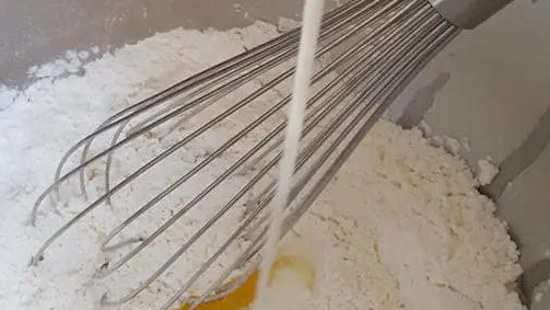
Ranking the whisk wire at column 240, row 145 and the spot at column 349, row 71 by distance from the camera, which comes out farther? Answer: The whisk wire at column 240, row 145.
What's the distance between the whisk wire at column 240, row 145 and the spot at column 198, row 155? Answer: 1.3 cm.
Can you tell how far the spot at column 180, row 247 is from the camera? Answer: 44.0 cm.
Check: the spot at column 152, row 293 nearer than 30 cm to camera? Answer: No.
